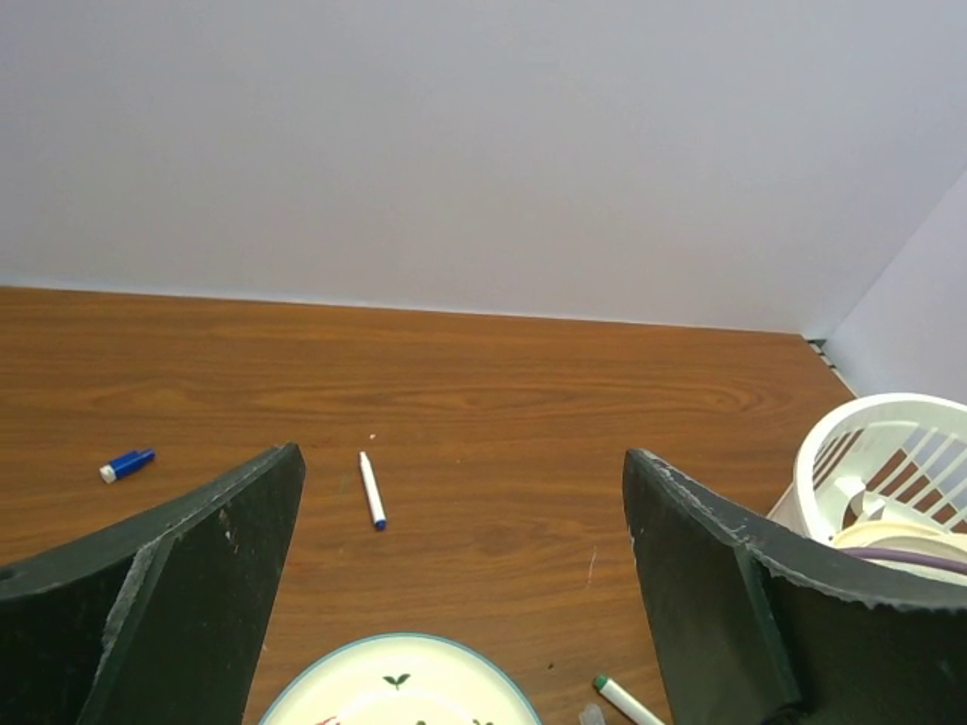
> In standard image coordinates, is the x value of the blue cap at pixel <127, 464> greater than half the image width?
no
> Were the photo reflected across its horizontal midline, where would the blue cap at pixel <127, 464> end up, left or right?
left
